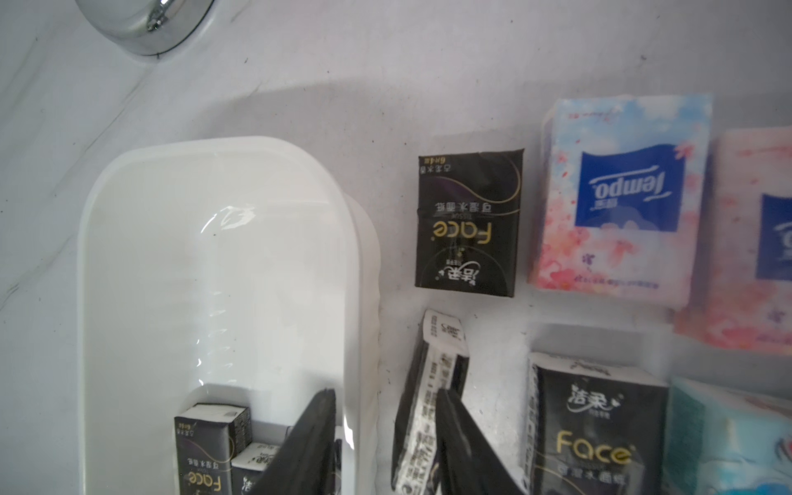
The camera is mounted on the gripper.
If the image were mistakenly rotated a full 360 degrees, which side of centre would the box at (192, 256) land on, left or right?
left

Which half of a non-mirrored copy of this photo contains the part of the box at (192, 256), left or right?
left

